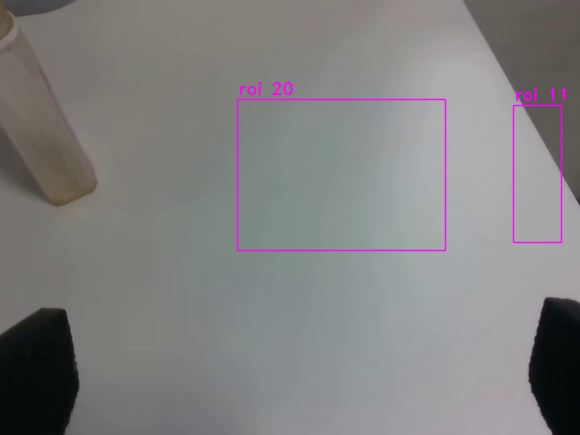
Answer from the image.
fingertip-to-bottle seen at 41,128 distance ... 16 inches
